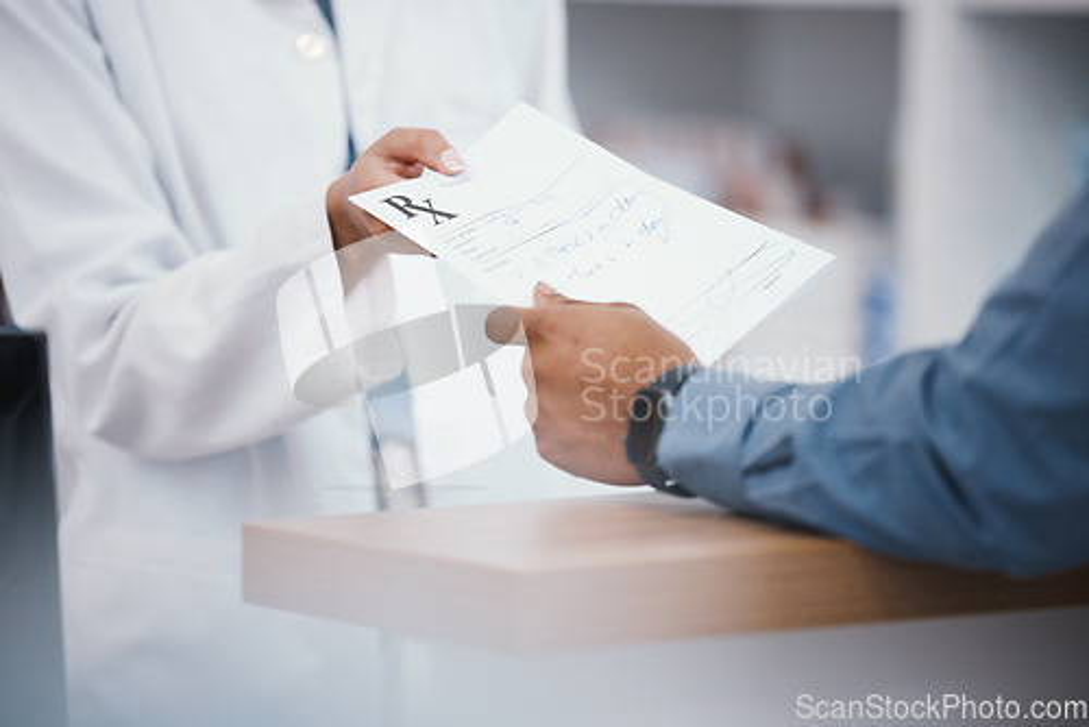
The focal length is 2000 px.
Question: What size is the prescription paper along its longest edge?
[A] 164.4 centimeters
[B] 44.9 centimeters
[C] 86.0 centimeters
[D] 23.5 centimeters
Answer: D

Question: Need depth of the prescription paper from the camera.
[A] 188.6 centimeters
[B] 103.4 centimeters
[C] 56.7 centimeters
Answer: B

